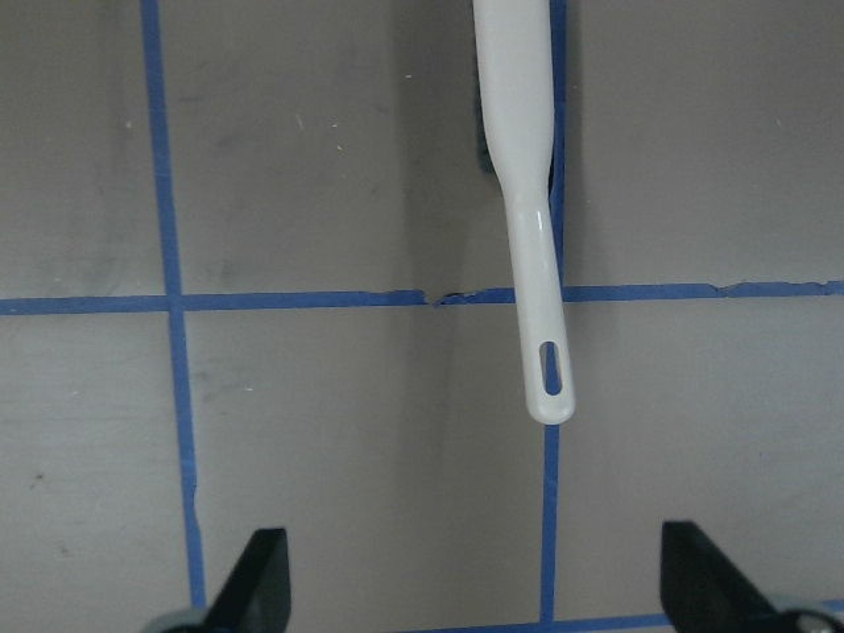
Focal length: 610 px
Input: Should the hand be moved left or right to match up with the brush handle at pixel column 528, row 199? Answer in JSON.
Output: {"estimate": "right"}
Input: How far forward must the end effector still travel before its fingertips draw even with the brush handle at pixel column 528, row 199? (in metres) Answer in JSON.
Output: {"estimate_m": 0.171}
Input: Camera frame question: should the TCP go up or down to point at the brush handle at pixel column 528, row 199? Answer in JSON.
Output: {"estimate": "up"}
